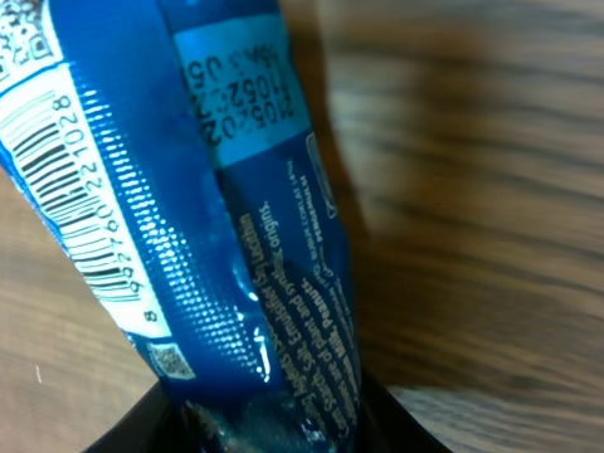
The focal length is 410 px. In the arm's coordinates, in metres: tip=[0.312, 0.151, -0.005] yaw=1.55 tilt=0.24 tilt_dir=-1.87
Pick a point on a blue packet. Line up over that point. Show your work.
Blue packet: pixel (135, 105)
Going straight down, the gripper lands at: (274, 356)
Gap right in the image ≈ -0.010 m
Gap up in the image ≈ 0.063 m
Image right, in the arm's axes = (cos(yaw), sin(yaw)) = (cos(1.55), sin(1.55)) = (0.021, 1.000)
Image up, in the arm's axes = (-sin(yaw), cos(yaw)) = (-1.000, 0.021)
Move = gap right * image right + gap up * image up = -0.010 * (0.021, 1.000) + 0.063 * (-1.000, 0.021) = (-0.063, -0.009) m
New position = tip + move = (0.312, 0.151) + (-0.063, -0.009) = (0.249, 0.142) m
Length of the move = sqrt((-0.063)^2 + (-0.009)^2) = 0.064 m
Lined up before the move (within 0.02 m)? 0.064 >= 0.02, so no
